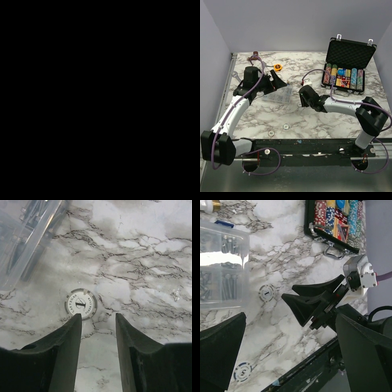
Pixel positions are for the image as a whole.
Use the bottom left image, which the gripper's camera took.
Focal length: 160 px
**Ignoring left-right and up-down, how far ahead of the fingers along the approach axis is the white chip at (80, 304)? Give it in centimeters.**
~3.7 centimeters

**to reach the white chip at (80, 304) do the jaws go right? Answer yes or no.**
No

